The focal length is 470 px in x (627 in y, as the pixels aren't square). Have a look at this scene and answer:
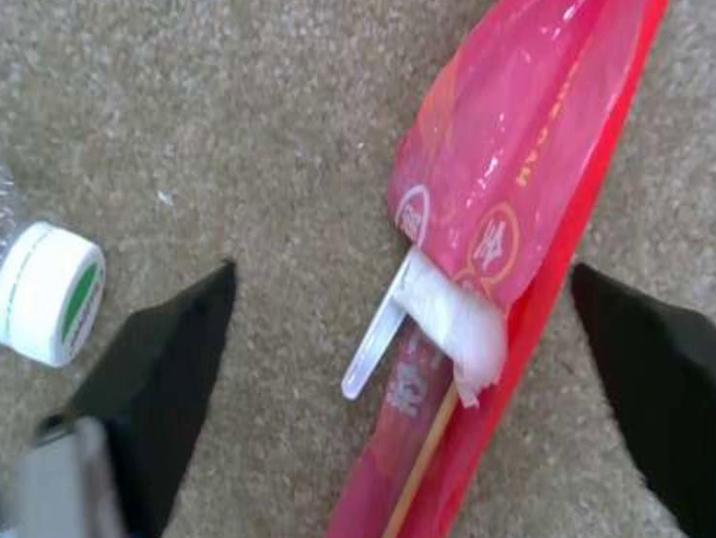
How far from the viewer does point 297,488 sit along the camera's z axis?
17.7 centimetres

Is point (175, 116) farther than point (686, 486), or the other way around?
point (175, 116)

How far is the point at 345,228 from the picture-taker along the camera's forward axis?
175mm

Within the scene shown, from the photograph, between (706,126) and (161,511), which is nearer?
(161,511)

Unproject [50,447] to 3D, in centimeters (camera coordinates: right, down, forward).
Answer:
(-4.6, 2.0, 7.0)

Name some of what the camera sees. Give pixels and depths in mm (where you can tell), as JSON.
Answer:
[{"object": "red wrapper", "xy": [521, 165]}, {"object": "white cap", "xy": [43, 292], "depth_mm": 146}]

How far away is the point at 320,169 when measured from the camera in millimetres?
175

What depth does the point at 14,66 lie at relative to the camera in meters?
0.177

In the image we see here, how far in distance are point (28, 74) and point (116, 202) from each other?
0.047 metres

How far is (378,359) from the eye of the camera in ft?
0.558

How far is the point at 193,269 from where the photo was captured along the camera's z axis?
17.7cm

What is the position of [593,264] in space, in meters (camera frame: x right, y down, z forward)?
(0.087, -0.001, 0.173)

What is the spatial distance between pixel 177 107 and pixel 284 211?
0.158 feet

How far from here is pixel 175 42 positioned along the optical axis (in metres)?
0.176

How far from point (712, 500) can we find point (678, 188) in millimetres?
119

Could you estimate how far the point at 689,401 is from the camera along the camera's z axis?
0.086 meters

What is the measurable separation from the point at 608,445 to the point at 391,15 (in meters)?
0.144
